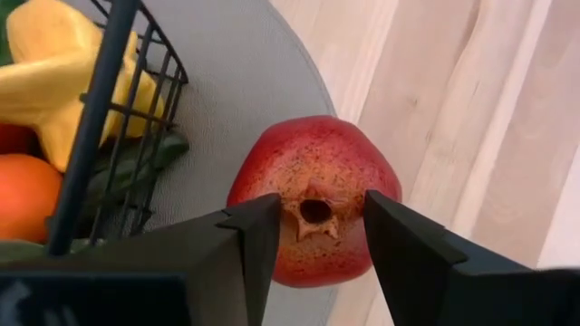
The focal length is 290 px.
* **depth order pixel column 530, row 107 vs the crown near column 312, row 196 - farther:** pixel column 530, row 107
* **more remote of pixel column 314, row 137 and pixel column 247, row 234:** pixel column 314, row 137
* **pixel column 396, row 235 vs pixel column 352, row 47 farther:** pixel column 352, row 47
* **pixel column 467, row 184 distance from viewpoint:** 16.9 cm
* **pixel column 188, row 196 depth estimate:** 16.9 cm
